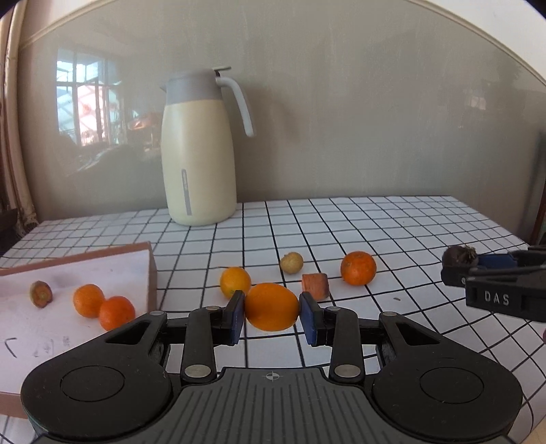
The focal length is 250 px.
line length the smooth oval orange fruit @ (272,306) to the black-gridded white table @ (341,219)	35.4 centimeters
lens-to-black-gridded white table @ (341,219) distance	46.0 centimeters
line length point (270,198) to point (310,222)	16.2 centimeters
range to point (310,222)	45.1 centimeters
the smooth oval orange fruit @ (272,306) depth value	13.7 centimeters
